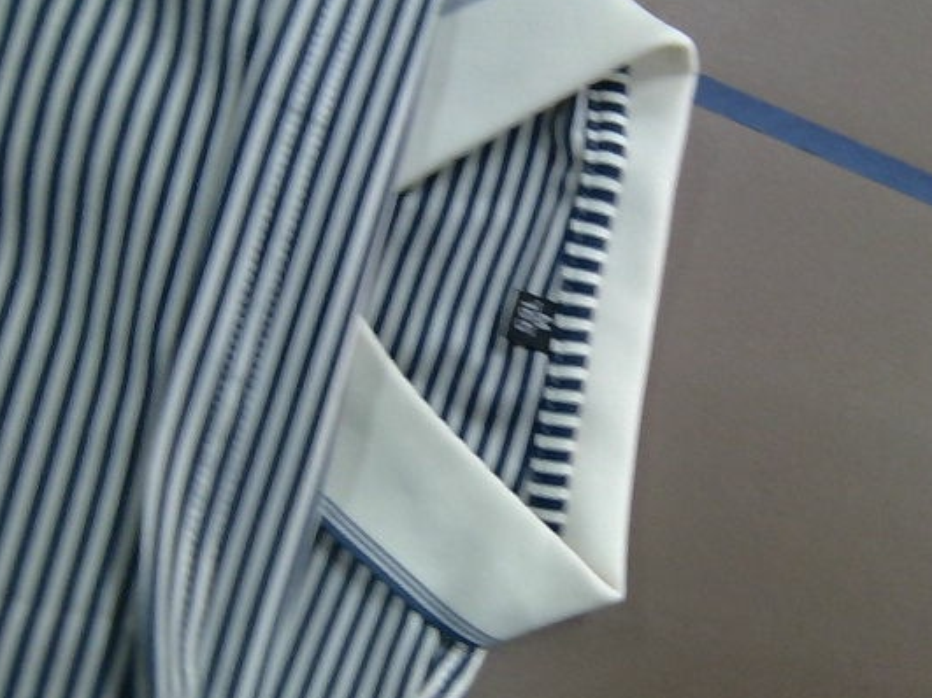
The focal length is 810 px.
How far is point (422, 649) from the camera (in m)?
0.217
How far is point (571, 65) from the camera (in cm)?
22.5
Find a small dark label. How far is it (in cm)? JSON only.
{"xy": [534, 313], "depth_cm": 22.7}
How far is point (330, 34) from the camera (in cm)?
20.7
